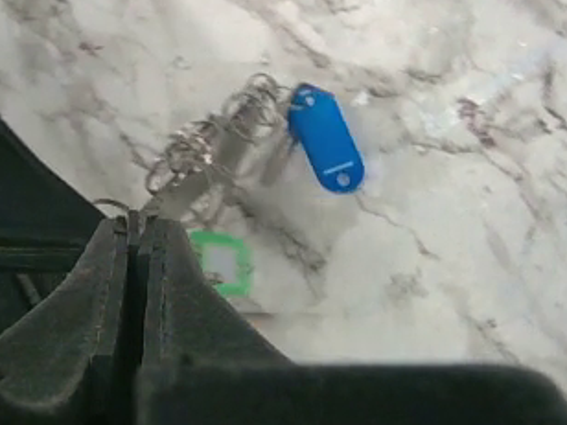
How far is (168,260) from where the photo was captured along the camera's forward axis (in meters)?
0.11

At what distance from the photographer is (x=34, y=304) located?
381 millimetres

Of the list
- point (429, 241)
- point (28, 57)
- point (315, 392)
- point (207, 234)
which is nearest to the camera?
point (315, 392)

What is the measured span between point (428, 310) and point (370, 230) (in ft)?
0.14

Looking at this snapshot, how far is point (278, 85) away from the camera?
0.35 meters

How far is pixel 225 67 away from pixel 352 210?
0.10 m

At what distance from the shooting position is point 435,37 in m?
0.33

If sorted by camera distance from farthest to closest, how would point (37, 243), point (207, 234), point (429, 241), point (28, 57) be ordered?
point (28, 57) → point (207, 234) → point (429, 241) → point (37, 243)

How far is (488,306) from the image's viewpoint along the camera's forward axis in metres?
0.32

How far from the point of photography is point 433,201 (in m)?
0.33

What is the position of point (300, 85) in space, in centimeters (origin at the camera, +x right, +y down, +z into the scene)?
(0.8, -6.0, 34.3)

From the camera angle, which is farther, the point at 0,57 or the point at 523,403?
the point at 0,57

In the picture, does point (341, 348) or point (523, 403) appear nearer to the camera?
point (523, 403)

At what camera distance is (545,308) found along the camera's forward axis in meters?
0.31

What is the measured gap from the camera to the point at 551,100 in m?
0.32

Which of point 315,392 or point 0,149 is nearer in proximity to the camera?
point 315,392

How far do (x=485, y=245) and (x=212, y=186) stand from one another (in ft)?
0.41

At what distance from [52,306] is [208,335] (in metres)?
0.02

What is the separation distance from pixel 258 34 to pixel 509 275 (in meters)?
0.16

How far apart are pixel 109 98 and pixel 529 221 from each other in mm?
213

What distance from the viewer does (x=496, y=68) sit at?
32.5cm

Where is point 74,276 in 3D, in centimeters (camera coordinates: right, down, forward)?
(-3.1, 1.0, 10.6)

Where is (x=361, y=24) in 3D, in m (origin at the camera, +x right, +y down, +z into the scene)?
(0.037, -0.089, 0.343)
